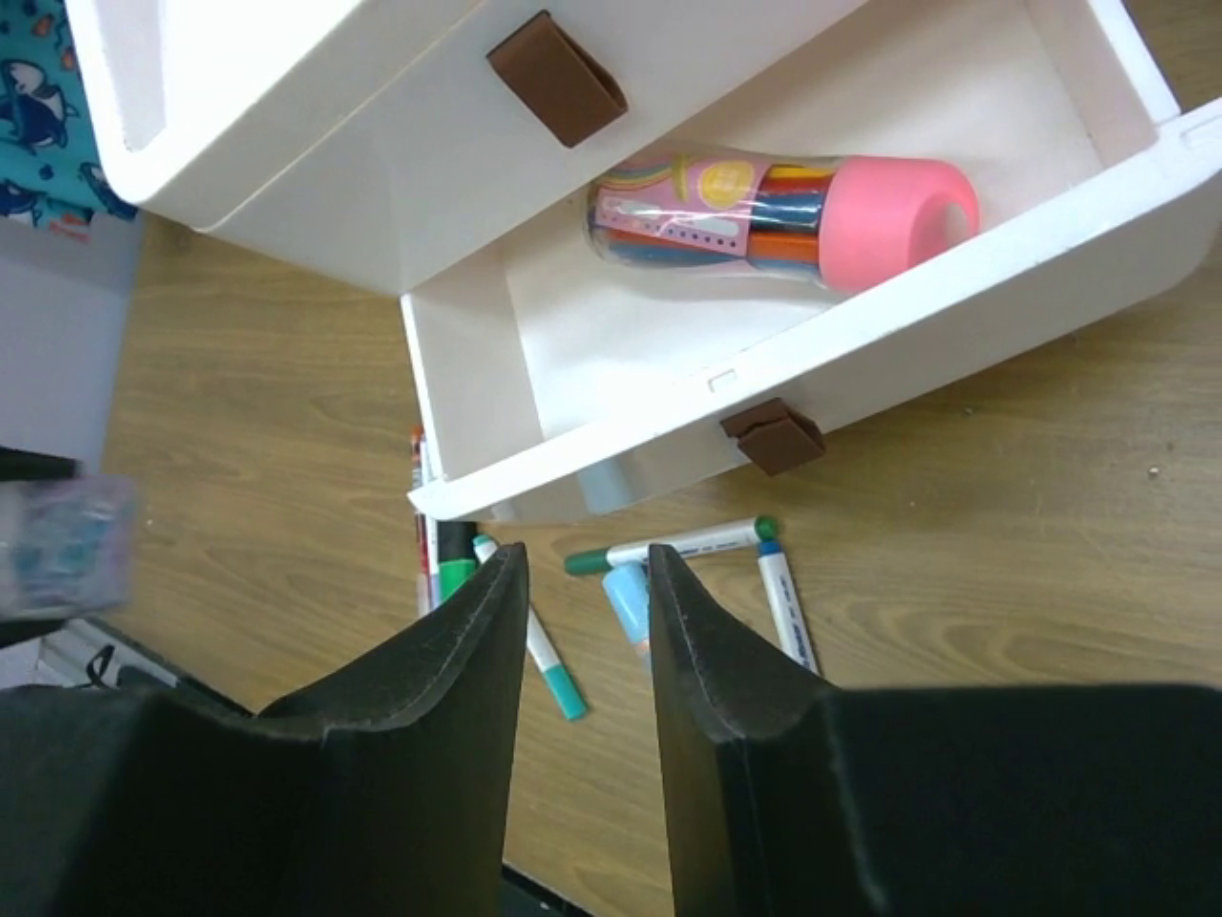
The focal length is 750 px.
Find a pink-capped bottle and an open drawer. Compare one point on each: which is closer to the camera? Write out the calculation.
Pink-capped bottle: at (783, 214), depth ≈ 23.7 cm
Open drawer: at (955, 287), depth ≈ 18.5 cm
Comparison: 18.5 < 23.7
Closer: open drawer
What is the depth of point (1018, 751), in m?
0.033
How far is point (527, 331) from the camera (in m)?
0.346
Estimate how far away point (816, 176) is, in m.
0.234
